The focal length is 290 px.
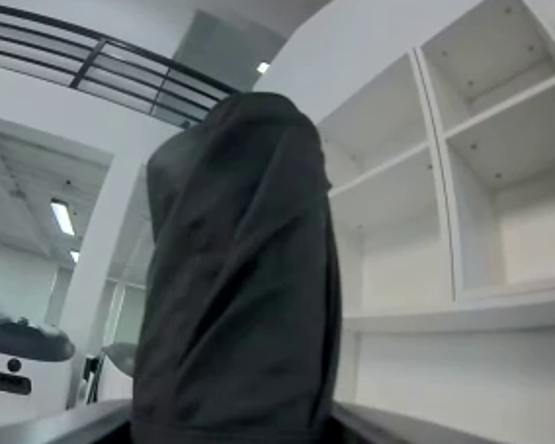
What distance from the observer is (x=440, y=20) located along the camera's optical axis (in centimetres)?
97.0

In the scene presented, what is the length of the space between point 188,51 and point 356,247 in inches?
171.40

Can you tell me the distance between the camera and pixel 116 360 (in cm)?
108.6

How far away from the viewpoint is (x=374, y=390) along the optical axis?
72.1 cm

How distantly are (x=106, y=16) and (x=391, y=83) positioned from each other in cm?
364.1

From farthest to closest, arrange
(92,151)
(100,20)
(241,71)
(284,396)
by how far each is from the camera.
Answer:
(241,71) → (100,20) → (92,151) → (284,396)

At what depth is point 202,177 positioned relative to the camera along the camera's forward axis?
96mm

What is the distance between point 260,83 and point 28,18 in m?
2.516

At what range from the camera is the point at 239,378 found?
0.261 ft

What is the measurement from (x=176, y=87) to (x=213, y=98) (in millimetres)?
410

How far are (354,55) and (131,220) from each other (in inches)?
121.90

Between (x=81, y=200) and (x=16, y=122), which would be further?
(x=81, y=200)

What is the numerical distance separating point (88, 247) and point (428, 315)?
1973 mm

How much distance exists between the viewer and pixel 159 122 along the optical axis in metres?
2.318

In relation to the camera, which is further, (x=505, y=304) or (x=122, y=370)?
(x=122, y=370)

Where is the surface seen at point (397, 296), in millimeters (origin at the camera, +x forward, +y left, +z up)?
(778, -334, -198)

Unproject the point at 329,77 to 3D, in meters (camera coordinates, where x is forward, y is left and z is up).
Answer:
(1.620, -0.302, 0.819)

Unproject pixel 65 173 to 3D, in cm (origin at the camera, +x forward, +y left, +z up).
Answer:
(269.6, 225.0, 58.4)

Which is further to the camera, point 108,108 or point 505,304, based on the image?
point 108,108

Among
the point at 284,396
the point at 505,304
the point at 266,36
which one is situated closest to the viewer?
the point at 284,396

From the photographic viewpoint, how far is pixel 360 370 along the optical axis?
0.787 m

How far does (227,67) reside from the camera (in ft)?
14.341

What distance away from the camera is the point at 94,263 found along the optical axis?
1717 millimetres
